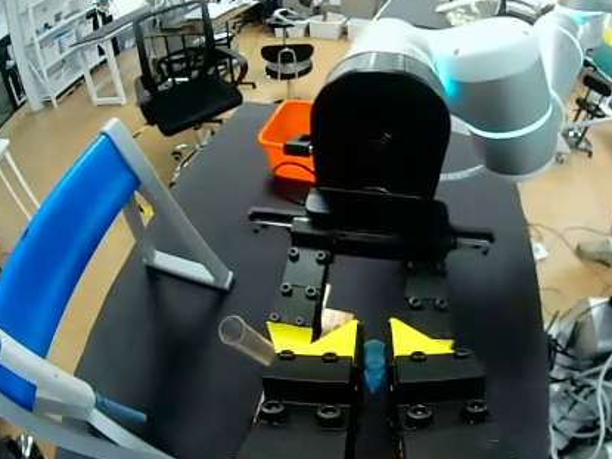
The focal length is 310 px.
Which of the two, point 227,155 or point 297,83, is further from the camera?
point 297,83

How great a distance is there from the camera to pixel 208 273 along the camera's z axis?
0.454 meters

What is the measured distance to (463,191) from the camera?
1.802 ft

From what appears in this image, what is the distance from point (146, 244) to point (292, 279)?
1.222 feet

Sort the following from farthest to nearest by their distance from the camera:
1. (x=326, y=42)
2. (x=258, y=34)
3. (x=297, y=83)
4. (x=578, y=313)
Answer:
(x=258, y=34) → (x=326, y=42) → (x=297, y=83) → (x=578, y=313)

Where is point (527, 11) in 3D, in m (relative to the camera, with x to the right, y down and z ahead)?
(2.977, -3.140, 2.796)

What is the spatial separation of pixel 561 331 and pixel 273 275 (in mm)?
1181

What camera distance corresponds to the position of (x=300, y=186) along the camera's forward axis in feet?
1.885

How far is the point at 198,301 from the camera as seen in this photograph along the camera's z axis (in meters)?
0.443

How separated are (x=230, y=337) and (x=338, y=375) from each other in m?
0.134

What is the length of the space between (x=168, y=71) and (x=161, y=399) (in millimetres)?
1606

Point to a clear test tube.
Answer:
(247, 338)

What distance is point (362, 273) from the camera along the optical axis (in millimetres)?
457

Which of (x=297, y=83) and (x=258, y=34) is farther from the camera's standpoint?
(x=258, y=34)

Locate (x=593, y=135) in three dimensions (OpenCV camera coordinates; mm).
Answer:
(2739, -895, 1973)

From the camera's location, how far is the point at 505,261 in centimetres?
44.4

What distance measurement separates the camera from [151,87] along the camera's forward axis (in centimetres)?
136.9

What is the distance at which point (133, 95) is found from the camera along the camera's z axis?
2.581 m
